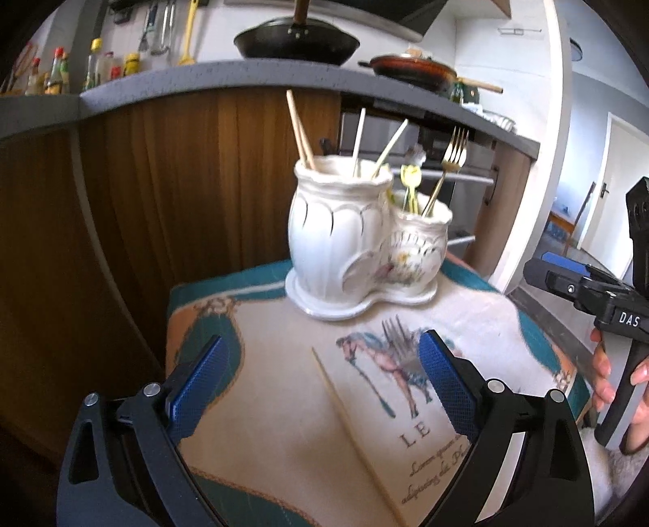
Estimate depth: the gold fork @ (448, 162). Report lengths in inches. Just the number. 10.2
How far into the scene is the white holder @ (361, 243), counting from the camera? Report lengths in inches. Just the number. 7.8
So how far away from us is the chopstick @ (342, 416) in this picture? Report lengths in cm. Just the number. 17.4
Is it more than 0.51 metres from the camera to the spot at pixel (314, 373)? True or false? false
